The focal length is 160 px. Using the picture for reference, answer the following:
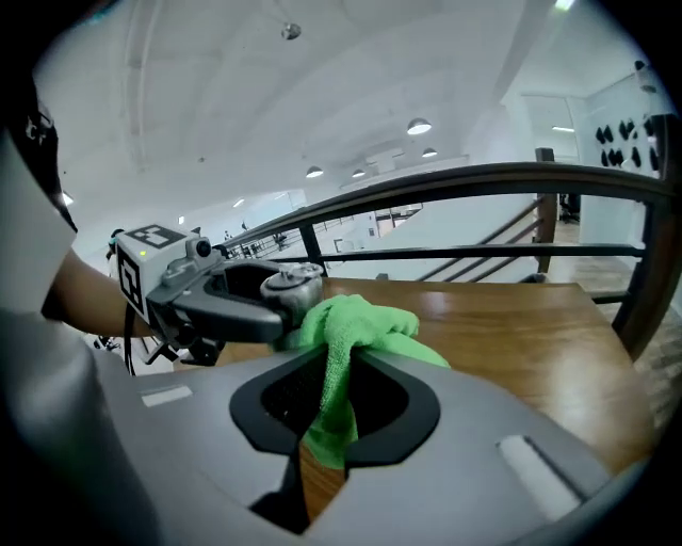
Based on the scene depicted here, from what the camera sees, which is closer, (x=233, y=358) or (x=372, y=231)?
(x=233, y=358)

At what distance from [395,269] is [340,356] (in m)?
2.19

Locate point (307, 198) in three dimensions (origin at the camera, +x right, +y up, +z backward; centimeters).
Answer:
(-140.8, 275.1, -614.7)

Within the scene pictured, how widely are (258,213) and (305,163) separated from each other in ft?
9.23

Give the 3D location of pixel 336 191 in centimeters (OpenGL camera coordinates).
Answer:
(-27.5, 338.1, -681.7)

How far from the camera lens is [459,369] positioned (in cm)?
18.7

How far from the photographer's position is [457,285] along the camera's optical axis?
370 mm

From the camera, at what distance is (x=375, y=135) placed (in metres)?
4.31

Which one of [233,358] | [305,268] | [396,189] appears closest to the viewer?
[305,268]

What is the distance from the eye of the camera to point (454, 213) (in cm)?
149.5

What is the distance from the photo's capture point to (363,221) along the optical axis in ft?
24.38

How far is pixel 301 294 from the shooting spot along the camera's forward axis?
11.6 cm

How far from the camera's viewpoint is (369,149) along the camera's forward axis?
203.63 inches

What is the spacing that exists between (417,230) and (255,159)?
15.804 ft

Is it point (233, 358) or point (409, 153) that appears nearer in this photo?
point (233, 358)

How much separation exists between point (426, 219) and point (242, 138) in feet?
14.65

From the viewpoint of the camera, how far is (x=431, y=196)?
1.291 ft

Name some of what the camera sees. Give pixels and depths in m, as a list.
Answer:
- bright green cloth [347, 342]: 0.096 m
- cap [291, 280]: 0.123 m
